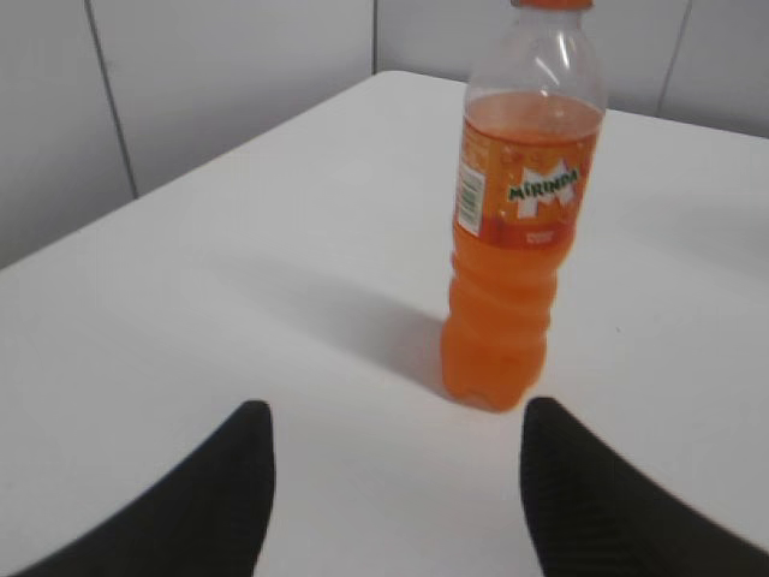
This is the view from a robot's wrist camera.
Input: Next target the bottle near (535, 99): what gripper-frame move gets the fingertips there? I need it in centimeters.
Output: 5.9 centimetres right, 5.3 centimetres up, 15.7 centimetres forward
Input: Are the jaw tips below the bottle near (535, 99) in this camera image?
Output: yes
